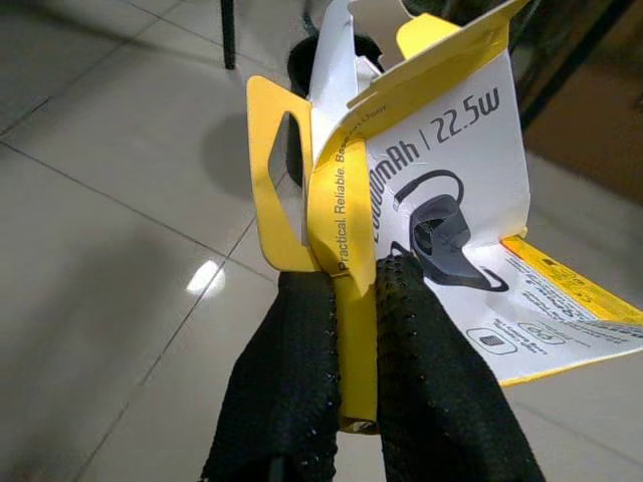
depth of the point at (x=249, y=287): 0.785 m
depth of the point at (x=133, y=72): 1.002 m
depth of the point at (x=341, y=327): 0.080 m
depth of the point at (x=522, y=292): 0.152 m
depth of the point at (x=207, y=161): 0.913 m
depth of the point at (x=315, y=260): 0.089 m
